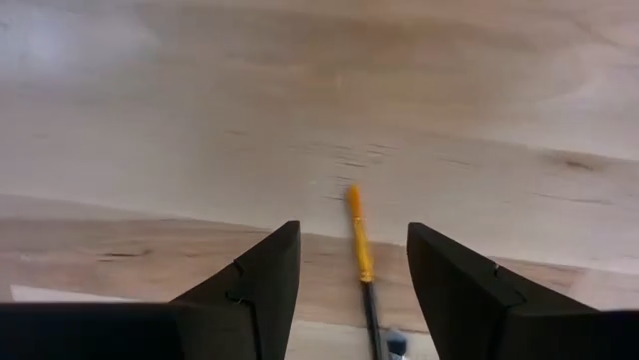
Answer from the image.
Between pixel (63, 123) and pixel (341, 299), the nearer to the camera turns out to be pixel (63, 123).
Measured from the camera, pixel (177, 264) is 0.127m away.
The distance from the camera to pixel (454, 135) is 0.104m.
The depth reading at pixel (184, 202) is 0.115m.
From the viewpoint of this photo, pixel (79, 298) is 0.135m away.
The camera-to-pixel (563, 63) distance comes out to 0.095m.
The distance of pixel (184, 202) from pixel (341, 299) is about 0.073m.
